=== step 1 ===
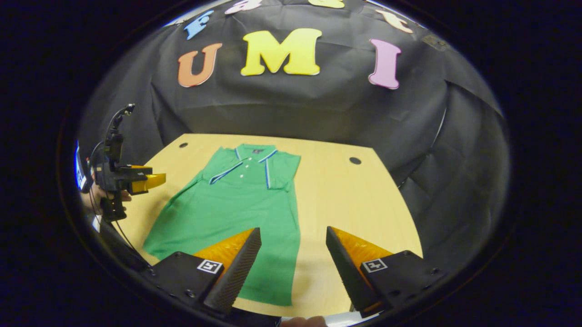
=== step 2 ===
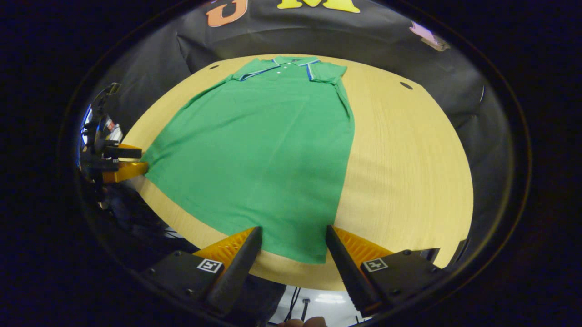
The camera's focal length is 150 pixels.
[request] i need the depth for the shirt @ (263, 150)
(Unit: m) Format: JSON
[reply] {"result_m": 0.196}
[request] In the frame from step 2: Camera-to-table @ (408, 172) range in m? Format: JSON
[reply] {"result_m": 0.168}
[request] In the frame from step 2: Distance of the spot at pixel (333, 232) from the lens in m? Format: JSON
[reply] {"result_m": 0.123}
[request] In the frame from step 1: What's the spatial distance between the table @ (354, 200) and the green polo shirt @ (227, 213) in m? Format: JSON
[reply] {"result_m": 0.356}
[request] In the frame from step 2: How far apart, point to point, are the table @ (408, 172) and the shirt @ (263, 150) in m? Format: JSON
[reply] {"result_m": 0.219}
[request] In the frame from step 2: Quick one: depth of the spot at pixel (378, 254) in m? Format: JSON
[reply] {"result_m": 0.075}
